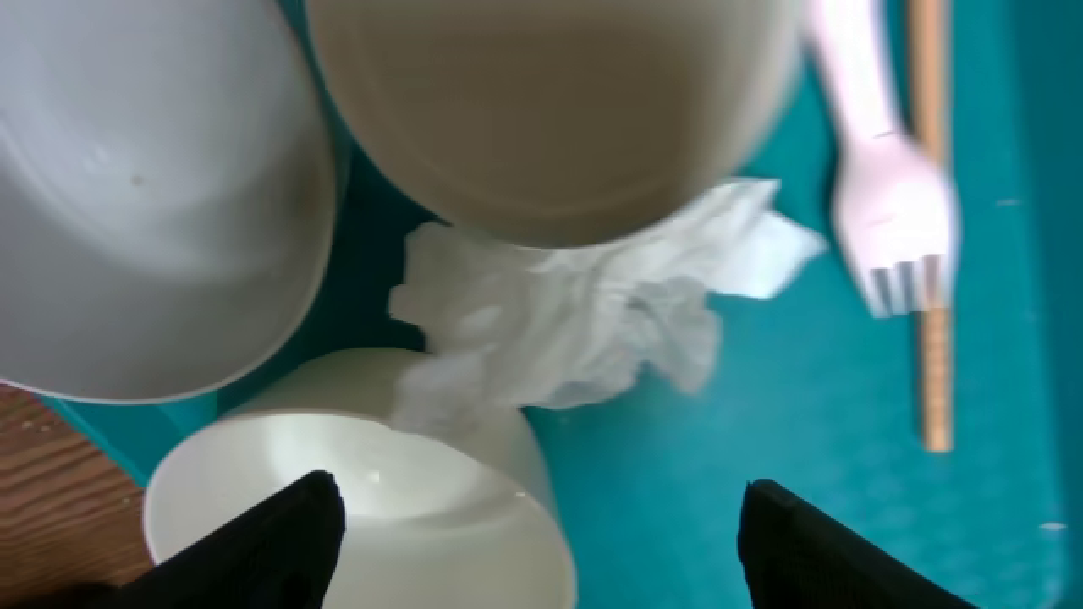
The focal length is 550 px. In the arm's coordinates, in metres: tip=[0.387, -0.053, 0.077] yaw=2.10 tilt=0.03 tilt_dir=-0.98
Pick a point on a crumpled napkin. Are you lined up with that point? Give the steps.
Crumpled napkin: at (576, 322)
Where the gripper would land: (545, 365)
Offset right in the image ≈ 0.007 m
Offset up in the image ≈ 0.010 m
Image right, in the arm's axes = (cos(yaw), sin(yaw)) = (cos(2.10), sin(2.10)) = (-0.505, 0.863)
Image up, in the arm's axes = (-sin(yaw), cos(yaw)) = (-0.863, -0.505)
Move = offset right × image right + offset up × image up = 0.007 × (-0.505, 0.863) + 0.010 × (-0.863, -0.505) = (-0.012, 0.001) m
New position = tip + move = (0.387, -0.053) + (-0.012, 0.001) = (0.375, -0.052) m
Length of the move = √((-0.012)² + 0.001²) = 0.012 m
Lined up (within 0.02 m)? 0.012 < 0.02, so yes
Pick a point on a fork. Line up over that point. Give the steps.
Fork: at (889, 186)
Where the gripper would land: (545, 365)
Offset right in the image ≈ 0.085 m
Offset up in the image ≈ 0.040 m
Image right, in the arm's axes = (cos(yaw), sin(yaw)) = (cos(2.10), sin(2.10)) = (-0.505, 0.863)
Image up, in the arm's axes = (-sin(yaw), cos(yaw)) = (-0.863, -0.505)
Move = offset right × image right + offset up × image up = 0.085 × (-0.505, 0.863) + 0.040 × (-0.863, -0.505) = (-0.077, 0.053) m
New position = tip + move = (0.387, -0.053) + (-0.077, 0.053) = (0.310, 0.000) m
Length of the move = √((-0.077)² + 0.053²) = 0.093 m
Lined up before the move (within 0.02 m)? 0.093 ≥ 0.02, so no
